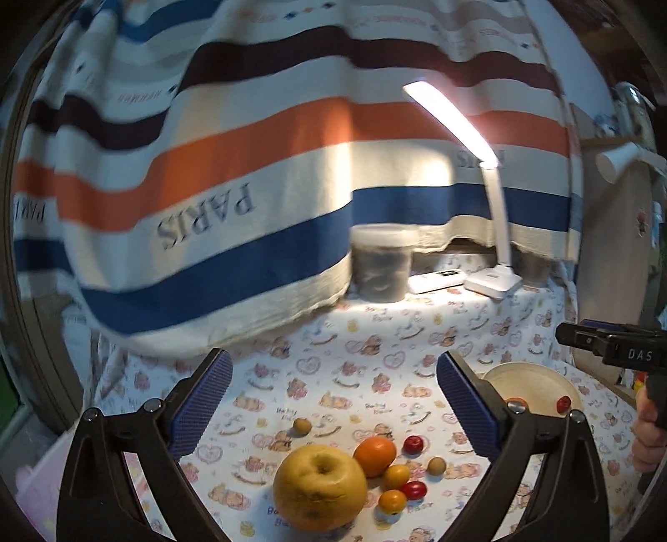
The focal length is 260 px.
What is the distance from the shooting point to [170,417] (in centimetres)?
5.9

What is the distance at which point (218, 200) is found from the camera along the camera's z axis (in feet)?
0.882

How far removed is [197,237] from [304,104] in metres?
0.204

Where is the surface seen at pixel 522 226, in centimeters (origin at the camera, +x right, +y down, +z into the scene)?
(33.5, -9.2, 35.3)

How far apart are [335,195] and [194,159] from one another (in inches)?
6.86

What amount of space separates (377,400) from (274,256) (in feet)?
0.859

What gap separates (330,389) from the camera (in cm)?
36.8

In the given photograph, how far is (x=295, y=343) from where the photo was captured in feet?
1.145

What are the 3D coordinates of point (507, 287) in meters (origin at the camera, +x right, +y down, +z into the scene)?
(0.296, 0.015, 0.360)

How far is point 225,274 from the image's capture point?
0.282 m

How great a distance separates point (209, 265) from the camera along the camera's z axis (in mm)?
276

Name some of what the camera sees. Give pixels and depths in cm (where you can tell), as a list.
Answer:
- plate (530, 380): 32.6 cm
- big yellow apple-like fruit (320, 486): 15.4 cm
- small red fruit (564, 402)
- striped blanket (250, 175): 26.9 cm

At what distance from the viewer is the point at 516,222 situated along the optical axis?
0.357 metres

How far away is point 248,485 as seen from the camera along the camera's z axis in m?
0.203

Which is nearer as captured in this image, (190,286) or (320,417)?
(190,286)

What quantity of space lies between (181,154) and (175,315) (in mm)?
195

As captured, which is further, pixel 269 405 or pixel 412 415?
pixel 269 405

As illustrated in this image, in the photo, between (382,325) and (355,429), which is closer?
(355,429)
